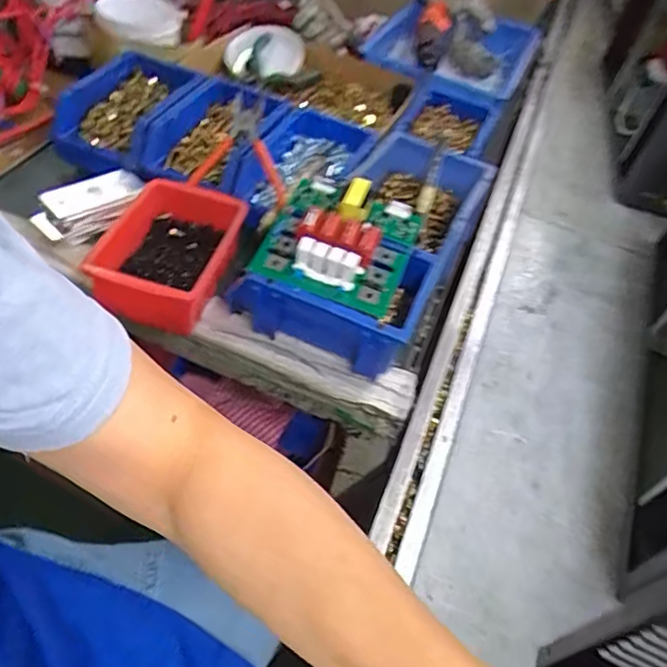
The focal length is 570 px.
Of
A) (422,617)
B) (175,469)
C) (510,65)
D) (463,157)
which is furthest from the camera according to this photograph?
(510,65)

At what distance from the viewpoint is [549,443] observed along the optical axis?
508 mm

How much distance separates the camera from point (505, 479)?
48.1 cm

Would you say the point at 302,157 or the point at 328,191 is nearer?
the point at 328,191

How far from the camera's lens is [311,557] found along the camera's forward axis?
25.6 centimetres

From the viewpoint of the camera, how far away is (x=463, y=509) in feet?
1.505

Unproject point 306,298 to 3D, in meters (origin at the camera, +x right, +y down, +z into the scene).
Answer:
(-0.022, -0.028, 0.452)

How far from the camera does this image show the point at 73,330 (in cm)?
25.1

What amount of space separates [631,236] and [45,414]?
739mm

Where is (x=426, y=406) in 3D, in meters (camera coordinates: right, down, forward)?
(0.085, 0.067, 0.516)

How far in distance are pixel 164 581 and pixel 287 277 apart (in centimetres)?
27.9

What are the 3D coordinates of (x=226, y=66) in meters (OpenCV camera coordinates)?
(-0.142, -0.353, 0.749)

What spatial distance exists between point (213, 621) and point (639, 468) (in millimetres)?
391

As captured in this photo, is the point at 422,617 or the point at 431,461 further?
the point at 431,461

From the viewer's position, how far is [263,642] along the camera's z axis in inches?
18.80

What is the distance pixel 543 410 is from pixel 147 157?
1.545ft

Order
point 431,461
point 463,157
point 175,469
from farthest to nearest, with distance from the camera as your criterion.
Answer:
point 463,157 → point 431,461 → point 175,469

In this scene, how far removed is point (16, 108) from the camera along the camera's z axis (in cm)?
64.5

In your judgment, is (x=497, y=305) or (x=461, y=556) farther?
(x=497, y=305)

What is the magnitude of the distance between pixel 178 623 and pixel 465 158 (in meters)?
0.533

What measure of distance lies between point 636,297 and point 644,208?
0.192 meters

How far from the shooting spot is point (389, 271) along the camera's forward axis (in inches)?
18.45

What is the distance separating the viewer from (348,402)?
0.475 meters
